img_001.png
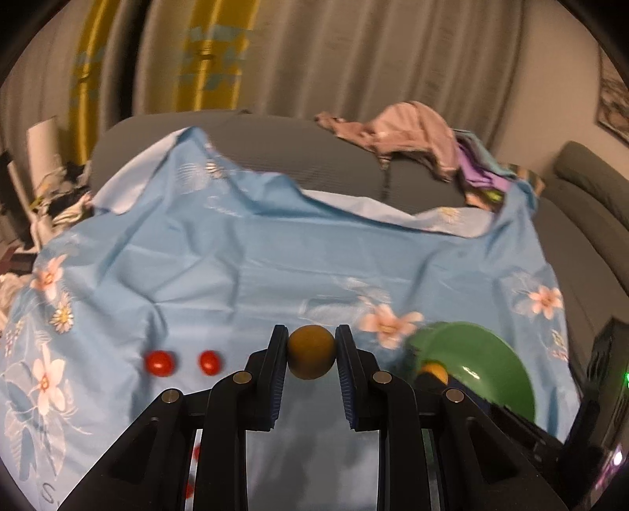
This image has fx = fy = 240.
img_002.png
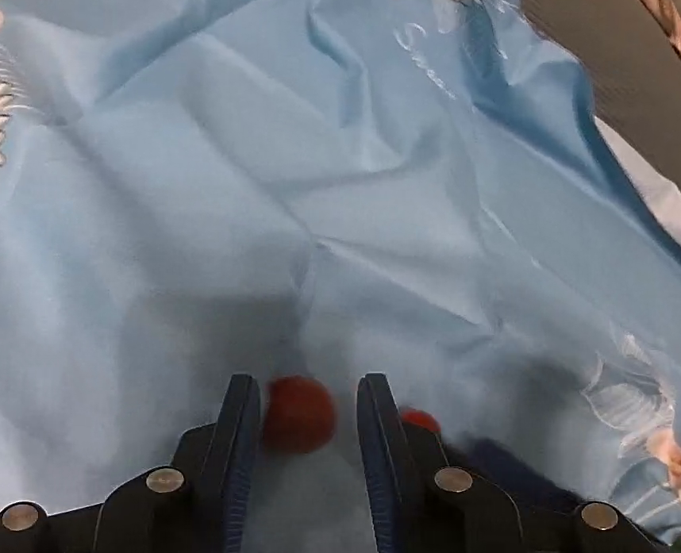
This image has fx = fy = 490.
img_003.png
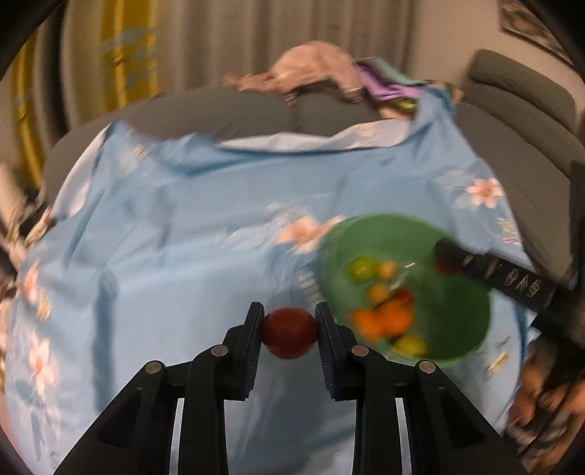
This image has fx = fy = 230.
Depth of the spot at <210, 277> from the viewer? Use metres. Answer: Somewhere near 0.286 meters.
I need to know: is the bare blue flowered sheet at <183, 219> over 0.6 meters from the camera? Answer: No.
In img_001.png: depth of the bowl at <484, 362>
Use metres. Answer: Maybe 0.271 meters.
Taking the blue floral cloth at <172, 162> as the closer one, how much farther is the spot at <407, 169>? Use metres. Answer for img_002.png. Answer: My estimate is 0.071 meters.
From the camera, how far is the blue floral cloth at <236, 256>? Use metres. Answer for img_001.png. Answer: About 0.370 meters.
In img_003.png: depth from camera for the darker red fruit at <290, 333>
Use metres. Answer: I'd estimate 0.099 meters.
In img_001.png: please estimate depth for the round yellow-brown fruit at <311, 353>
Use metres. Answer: That's 0.103 meters.
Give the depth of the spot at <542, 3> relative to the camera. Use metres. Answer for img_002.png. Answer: That's 0.375 meters.
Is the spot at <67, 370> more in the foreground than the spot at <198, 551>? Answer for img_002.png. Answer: No.
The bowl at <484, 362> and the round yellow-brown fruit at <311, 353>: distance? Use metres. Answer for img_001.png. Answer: It's about 0.318 meters.
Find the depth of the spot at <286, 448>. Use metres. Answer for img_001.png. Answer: That's 0.193 meters.
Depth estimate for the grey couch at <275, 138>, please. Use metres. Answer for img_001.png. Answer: Close to 0.478 meters.
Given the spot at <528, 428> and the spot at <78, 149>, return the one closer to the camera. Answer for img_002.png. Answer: The spot at <78, 149>, I think.
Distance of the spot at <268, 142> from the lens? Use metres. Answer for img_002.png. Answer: Somewhere near 0.264 meters.
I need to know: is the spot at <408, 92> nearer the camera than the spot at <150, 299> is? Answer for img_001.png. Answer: No.
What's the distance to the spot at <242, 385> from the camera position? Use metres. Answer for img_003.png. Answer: About 0.065 meters.
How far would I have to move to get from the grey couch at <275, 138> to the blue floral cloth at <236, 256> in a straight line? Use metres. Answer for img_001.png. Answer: 0.294 meters
